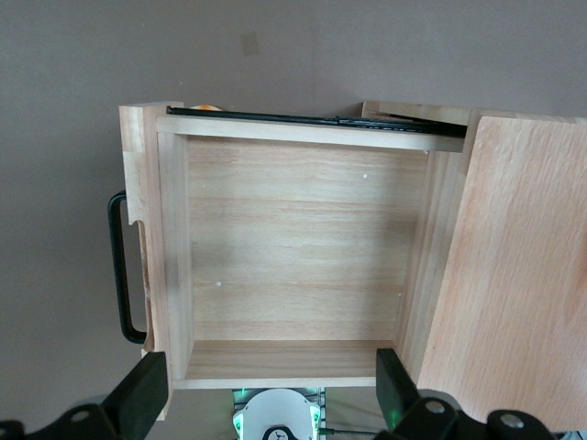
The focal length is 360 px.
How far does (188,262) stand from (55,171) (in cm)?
33.6

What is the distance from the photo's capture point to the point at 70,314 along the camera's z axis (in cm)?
65.3

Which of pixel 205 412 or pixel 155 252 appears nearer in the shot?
pixel 155 252

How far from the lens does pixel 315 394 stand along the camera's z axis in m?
0.766

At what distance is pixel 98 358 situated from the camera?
0.691 metres

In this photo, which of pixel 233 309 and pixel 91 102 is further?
pixel 91 102

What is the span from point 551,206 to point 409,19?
15.10 inches

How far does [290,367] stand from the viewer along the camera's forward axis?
1.390 feet

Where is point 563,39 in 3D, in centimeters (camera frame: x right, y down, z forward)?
(43.1, -29.9, 57.3)

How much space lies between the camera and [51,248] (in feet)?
1.990

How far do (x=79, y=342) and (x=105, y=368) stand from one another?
0.074m

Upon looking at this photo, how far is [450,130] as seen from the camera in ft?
1.093

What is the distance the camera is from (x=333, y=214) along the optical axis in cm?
41.0

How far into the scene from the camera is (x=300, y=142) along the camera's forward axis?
14.86 inches

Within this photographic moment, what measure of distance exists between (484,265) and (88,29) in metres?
0.591

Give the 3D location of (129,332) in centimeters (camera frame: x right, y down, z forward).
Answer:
(-17.4, 11.2, 37.0)

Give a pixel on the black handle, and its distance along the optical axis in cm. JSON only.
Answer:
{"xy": [120, 265], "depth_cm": 34.9}

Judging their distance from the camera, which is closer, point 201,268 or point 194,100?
point 201,268

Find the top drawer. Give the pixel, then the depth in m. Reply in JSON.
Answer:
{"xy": [293, 265], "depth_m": 0.428}
